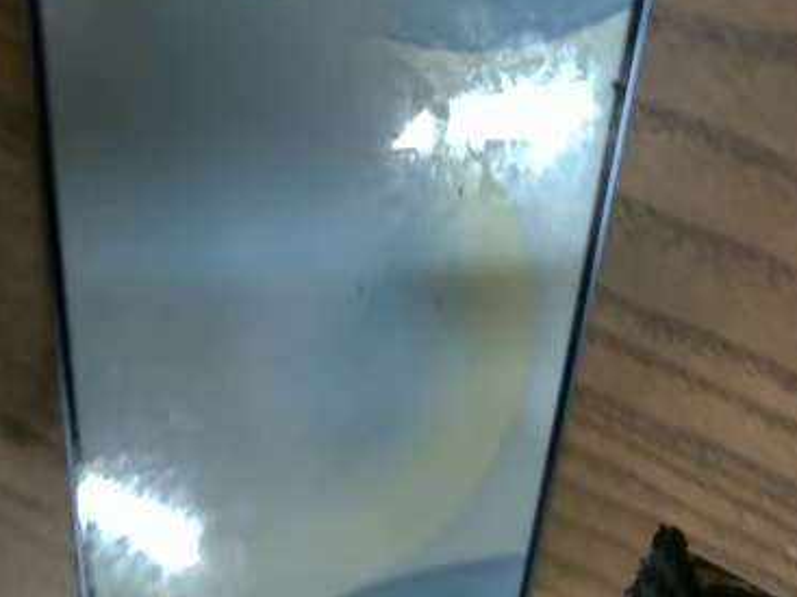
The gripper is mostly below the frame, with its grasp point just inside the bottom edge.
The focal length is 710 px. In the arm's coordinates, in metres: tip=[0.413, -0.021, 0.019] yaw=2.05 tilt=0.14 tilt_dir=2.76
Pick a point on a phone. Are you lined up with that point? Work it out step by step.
Phone: pixel (335, 105)
Spot straight below the gripper: (292, 504)
Offset right in the picture ≈ 0.005 m
Offset up in the picture ≈ 0.060 m
Picture right, in the arm's axes = (cos(yaw), sin(yaw)) = (cos(2.05), sin(2.05)) = (-0.461, 0.887)
Picture up, in the arm's axes = (-sin(yaw), cos(yaw)) = (-0.887, -0.461)
Move = offset right × picture right + offset up × picture up = 0.005 × (-0.461, 0.887) + 0.060 × (-0.887, -0.461) = (-0.056, -0.023) m
New position = tip + move = (0.413, -0.021) + (-0.056, -0.023) = (0.357, -0.044) m
Distance to move = √((-0.056)² + (-0.023)²) = 0.061 m
Lined up (within 0.02 m)? 0.061 ≥ 0.02, so no
